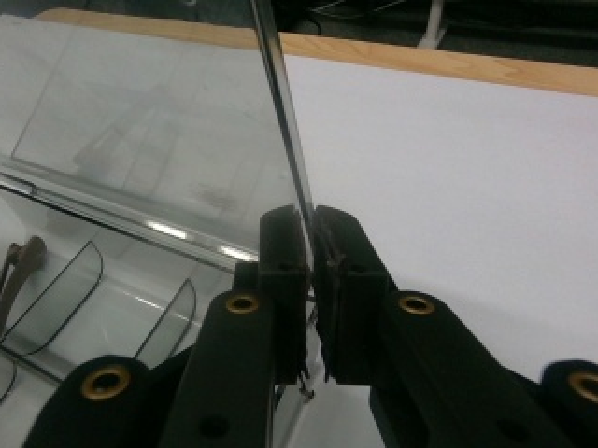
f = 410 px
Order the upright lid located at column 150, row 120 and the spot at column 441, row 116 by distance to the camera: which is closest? The upright lid located at column 150, row 120.
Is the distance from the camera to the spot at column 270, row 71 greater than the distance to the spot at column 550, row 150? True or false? False.
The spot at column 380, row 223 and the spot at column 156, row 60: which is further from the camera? The spot at column 380, row 223.
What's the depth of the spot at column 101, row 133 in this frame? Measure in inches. About 4.6 inches.
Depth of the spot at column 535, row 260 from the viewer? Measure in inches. About 8.2 inches.
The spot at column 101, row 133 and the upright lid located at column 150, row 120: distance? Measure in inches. About 1.3 inches.
